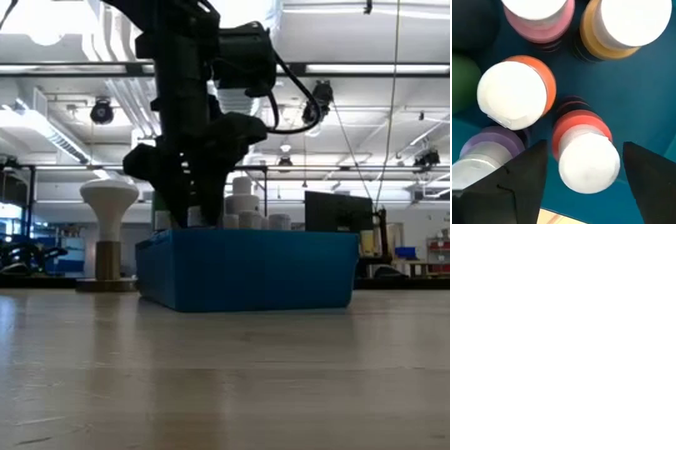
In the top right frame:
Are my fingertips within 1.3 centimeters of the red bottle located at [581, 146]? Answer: no
